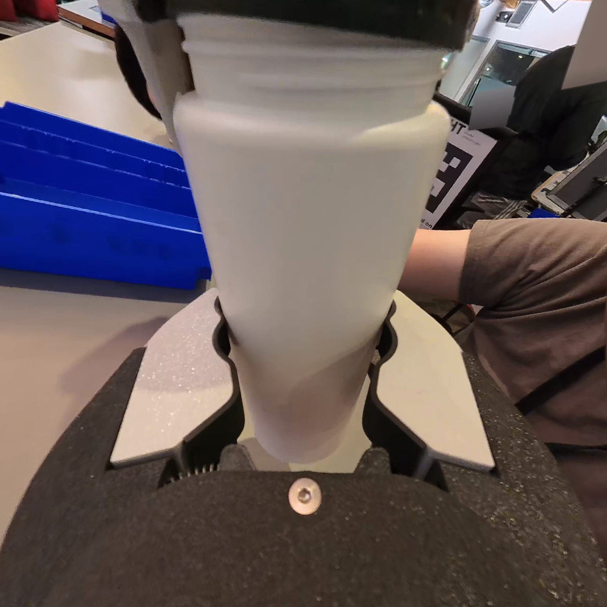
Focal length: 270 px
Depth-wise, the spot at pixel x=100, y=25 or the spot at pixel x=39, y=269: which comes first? the spot at pixel x=39, y=269
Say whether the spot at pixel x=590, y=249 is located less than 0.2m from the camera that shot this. no
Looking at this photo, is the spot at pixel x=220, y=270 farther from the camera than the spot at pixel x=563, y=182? no
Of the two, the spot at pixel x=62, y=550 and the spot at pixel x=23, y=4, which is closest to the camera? the spot at pixel x=62, y=550
